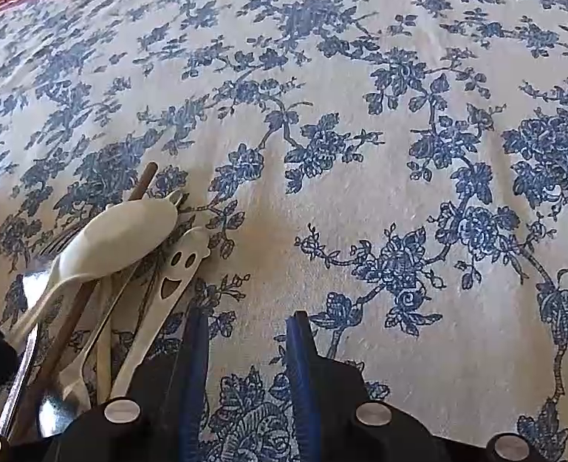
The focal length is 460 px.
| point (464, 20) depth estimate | 27.7cm. |
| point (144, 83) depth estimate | 29.5cm. |
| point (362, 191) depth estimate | 19.3cm. |
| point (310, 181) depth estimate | 20.3cm. |
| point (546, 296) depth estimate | 14.4cm. |
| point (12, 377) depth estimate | 14.1cm. |
